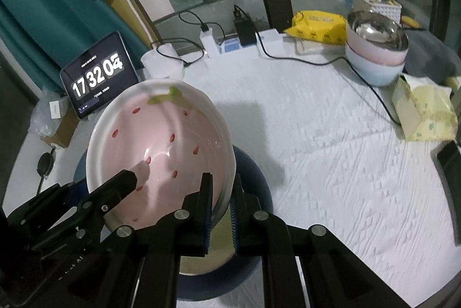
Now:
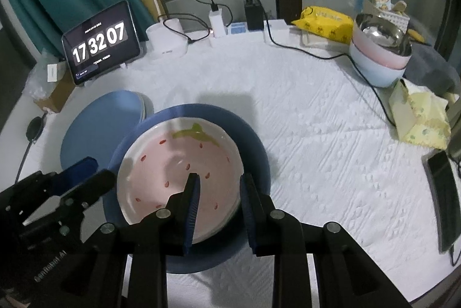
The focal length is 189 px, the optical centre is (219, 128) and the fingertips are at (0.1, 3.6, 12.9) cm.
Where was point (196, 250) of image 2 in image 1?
[214, 276]
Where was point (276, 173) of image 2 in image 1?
[282, 195]
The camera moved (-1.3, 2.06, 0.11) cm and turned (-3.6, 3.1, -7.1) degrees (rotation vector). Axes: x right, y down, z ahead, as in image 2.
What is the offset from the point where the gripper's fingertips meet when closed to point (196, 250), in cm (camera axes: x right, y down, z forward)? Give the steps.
Match in image 1: (214, 276)
Lens distortion: too large to triangulate
Depth by eye ≈ 12.1 cm
Right of the camera ≈ -1.8 cm
Down from the camera ≈ 9.3 cm
From the fingertips = (right, down, depth) − fingertips = (-1.8, 9.3, 12.1) − (0.1, 3.6, 12.9) = (-1.9, 5.7, -0.8) cm
Between the fingers? no
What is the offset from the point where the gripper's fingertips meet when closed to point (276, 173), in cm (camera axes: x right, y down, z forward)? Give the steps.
Match in image 1: (282, 195)
Lens distortion: too large to triangulate
Depth by eye ≈ 22.0 cm
Right of the camera ≈ 7.0 cm
Down from the camera ≈ 5.6 cm
From the fingertips = (right, down, depth) − fingertips = (7.0, 5.6, 22.0) − (0.1, 3.6, 12.9) = (6.9, 2.0, 9.1) cm
Between the fingers? no
